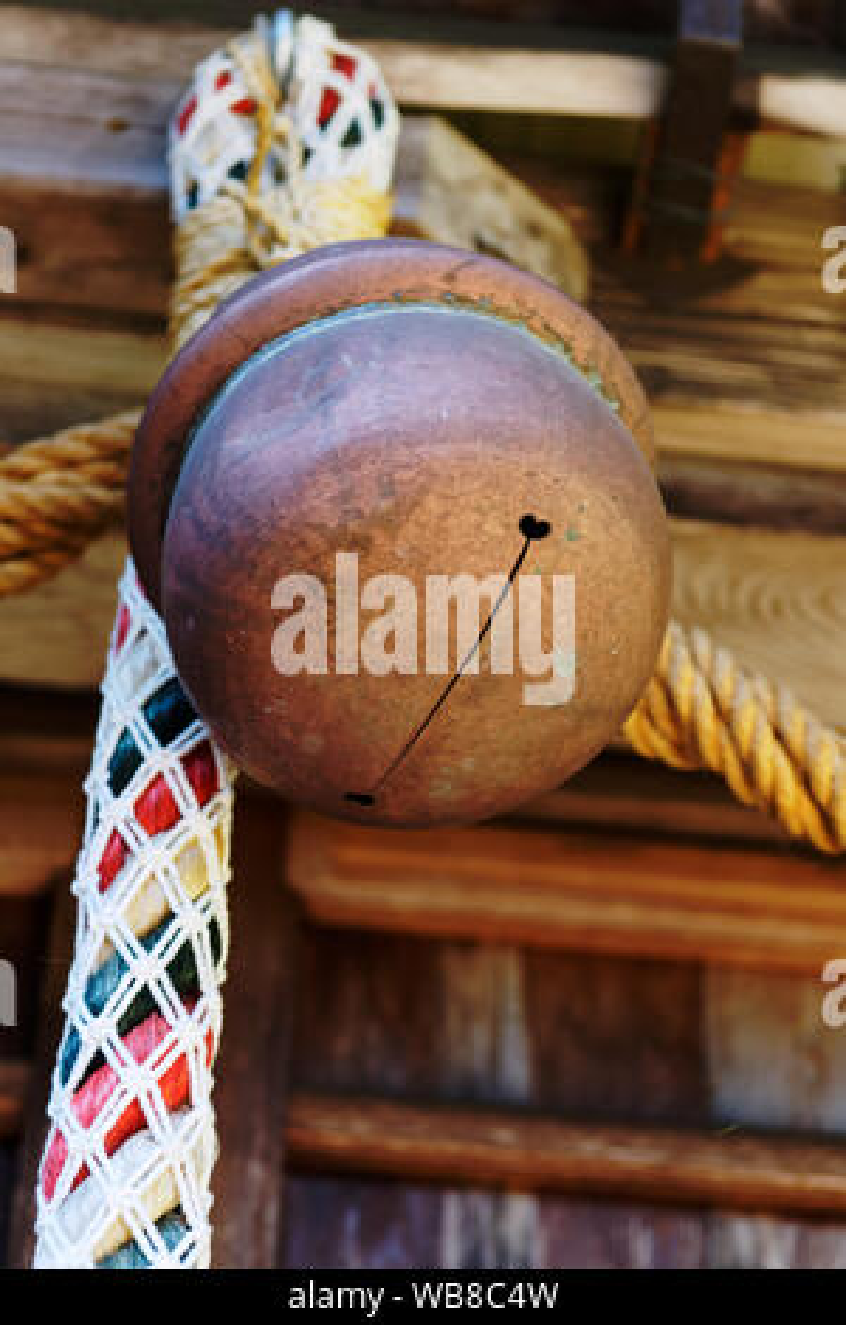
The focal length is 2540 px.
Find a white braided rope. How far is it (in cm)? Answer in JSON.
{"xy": [170, 773], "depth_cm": 134.4}
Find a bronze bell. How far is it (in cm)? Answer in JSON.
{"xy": [401, 534], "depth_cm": 118.7}
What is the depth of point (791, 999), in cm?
183.0
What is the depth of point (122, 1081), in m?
1.265
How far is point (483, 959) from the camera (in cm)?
182.9
